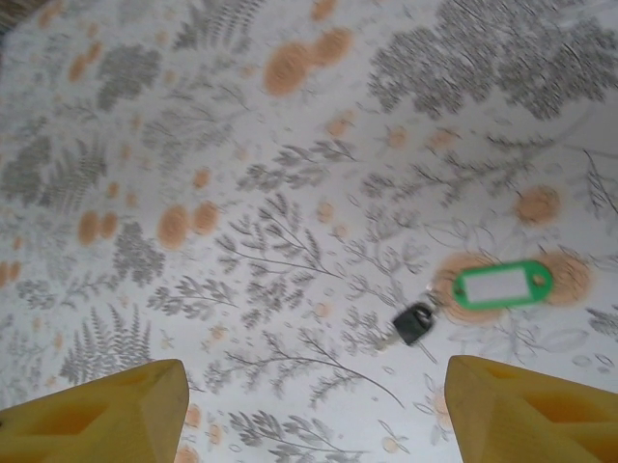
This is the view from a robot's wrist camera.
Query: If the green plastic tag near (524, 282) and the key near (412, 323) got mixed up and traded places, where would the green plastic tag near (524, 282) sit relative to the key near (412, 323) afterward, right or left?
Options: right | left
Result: left
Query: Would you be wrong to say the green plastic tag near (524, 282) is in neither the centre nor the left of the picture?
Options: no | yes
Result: no
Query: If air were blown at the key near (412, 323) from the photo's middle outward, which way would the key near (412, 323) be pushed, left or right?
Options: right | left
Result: right
